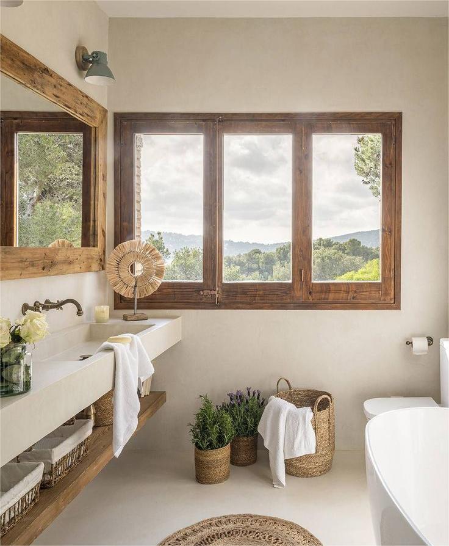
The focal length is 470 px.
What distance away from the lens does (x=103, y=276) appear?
315 centimetres

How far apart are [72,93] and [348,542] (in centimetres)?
270

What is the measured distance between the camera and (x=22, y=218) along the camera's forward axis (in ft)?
7.04

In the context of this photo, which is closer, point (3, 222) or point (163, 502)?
point (3, 222)

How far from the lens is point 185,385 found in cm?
318

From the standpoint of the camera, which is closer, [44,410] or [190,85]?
[44,410]

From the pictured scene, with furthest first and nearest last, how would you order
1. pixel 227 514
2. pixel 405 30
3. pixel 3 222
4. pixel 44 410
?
pixel 405 30
pixel 227 514
pixel 3 222
pixel 44 410

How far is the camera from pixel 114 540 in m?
2.19

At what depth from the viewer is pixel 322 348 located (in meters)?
3.14

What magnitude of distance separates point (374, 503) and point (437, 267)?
1.84m

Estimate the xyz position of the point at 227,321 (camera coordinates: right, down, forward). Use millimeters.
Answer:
(23, 327, 3160)

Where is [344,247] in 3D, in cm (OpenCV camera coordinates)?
(81, -17, 315)

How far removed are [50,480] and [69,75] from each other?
2069mm

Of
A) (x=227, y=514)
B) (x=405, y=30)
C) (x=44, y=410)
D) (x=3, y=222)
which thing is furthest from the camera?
(x=405, y=30)

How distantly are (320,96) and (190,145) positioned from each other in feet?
3.02

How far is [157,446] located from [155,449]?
1.2 inches

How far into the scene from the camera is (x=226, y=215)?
3182 millimetres

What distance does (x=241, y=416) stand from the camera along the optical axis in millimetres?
2949

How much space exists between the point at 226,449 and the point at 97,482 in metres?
0.78

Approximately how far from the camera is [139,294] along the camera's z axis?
2988 millimetres

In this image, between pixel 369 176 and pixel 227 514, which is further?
pixel 369 176

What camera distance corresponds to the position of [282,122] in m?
3.12

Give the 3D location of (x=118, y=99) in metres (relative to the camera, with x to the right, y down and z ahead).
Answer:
(-0.72, -1.16, 3.15)
